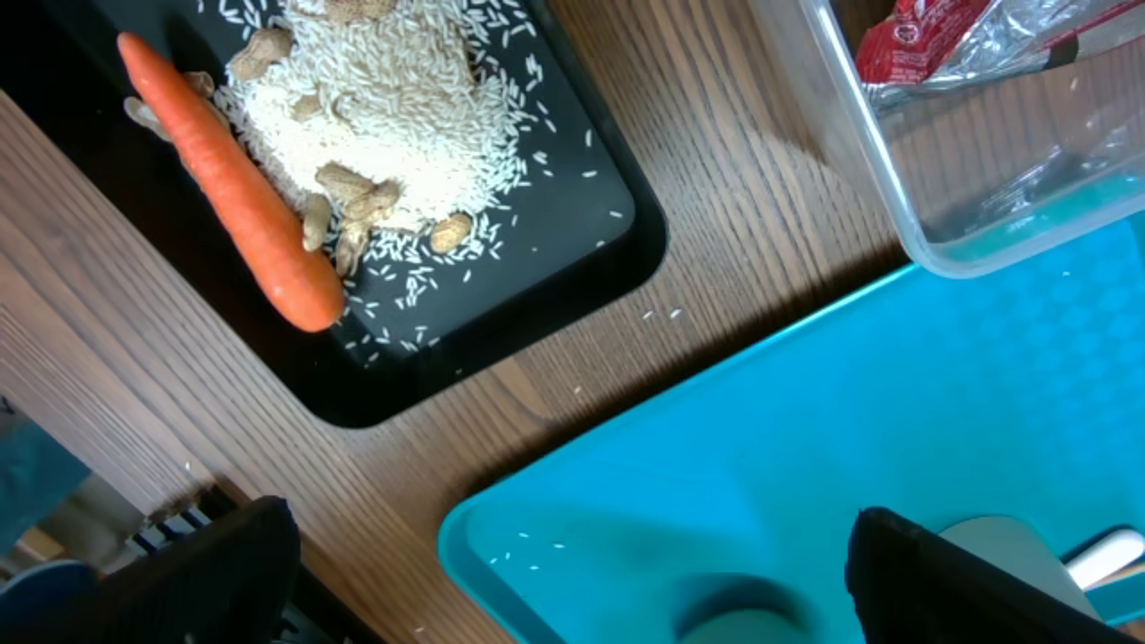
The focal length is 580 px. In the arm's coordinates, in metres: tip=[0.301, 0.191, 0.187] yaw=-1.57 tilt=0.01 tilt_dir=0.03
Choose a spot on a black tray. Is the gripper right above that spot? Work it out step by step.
Black tray: pixel (600, 222)
Going straight down, the gripper lands at: (574, 218)
Error right in the picture ≈ 0.012 m
Error up in the picture ≈ -0.001 m
Picture right, in the arm's axes = (cos(yaw), sin(yaw)) = (cos(-1.57), sin(-1.57)) = (0.001, -1.000)
Picture up, in the arm's axes = (-sin(yaw), cos(yaw)) = (1.000, 0.001)
Move = error right * picture right + error up * picture up = 0.012 * (0.001, -1.000) + (-0.001) * (1.000, 0.001) = (-0.001, -0.012) m
Goal = tip + move = (0.301, 0.191) + (-0.001, -0.012) = (0.300, 0.179) m
Distance to move = sqrt((-0.001)^2 + (-0.012)^2) = 0.012 m
Lined up (within 0.02 m)? 0.012 < 0.02, so yes
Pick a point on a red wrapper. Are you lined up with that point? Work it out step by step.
Red wrapper: pixel (922, 38)
Going straight down, the gripper lands at: (574, 218)
Error right in the picture ≈ 0.117 m
Error up in the picture ≈ 0.077 m
Picture right, in the arm's axes = (cos(yaw), sin(yaw)) = (cos(-1.57), sin(-1.57)) = (0.001, -1.000)
Picture up, in the arm's axes = (-sin(yaw), cos(yaw)) = (1.000, 0.001)
Move = error right * picture right + error up * picture up = 0.117 * (0.001, -1.000) + 0.077 * (1.000, 0.001) = (0.077, -0.117) m
Goal = tip + move = (0.301, 0.191) + (0.077, -0.117) = (0.378, 0.074) m
Distance to move = sqrt(0.077^2 + (-0.117)^2) = 0.140 m
Lined up (within 0.02 m)? 0.140 >= 0.02, so no
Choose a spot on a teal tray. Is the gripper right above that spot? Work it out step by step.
Teal tray: pixel (716, 467)
Going straight down, the gripper lands at: (574, 218)
Error right in the picture ≈ 0.083 m
Error up in the picture ≈ -0.143 m
Picture right, in the arm's axes = (cos(yaw), sin(yaw)) = (cos(-1.57), sin(-1.57)) = (0.001, -1.000)
Picture up, in the arm's axes = (-sin(yaw), cos(yaw)) = (1.000, 0.001)
Move = error right * picture right + error up * picture up = 0.083 * (0.001, -1.000) + (-0.143) * (1.000, 0.001) = (-0.143, -0.083) m
Goal = tip + move = (0.301, 0.191) + (-0.143, -0.083) = (0.158, 0.108) m
Distance to move = sqrt((-0.143)^2 + (-0.083)^2) = 0.165 m
Lined up (within 0.02 m)? 0.165 >= 0.02, so no
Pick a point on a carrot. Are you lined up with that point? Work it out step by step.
Carrot: pixel (235, 179)
Going straight down, the gripper lands at: (574, 218)
Error right in the picture ≈ -0.142 m
Error up in the picture ≈ 0.021 m
Picture right, in the arm's axes = (cos(yaw), sin(yaw)) = (cos(-1.57), sin(-1.57)) = (0.001, -1.000)
Picture up, in the arm's axes = (-sin(yaw), cos(yaw)) = (1.000, 0.001)
Move = error right * picture right + error up * picture up = -0.142 * (0.001, -1.000) + 0.021 * (1.000, 0.001) = (0.021, 0.142) m
Goal = tip + move = (0.301, 0.191) + (0.021, 0.142) = (0.322, 0.333) m
Distance to move = sqrt(0.021^2 + 0.142^2) = 0.144 m
Lined up (within 0.02 m)? 0.144 >= 0.02, so no
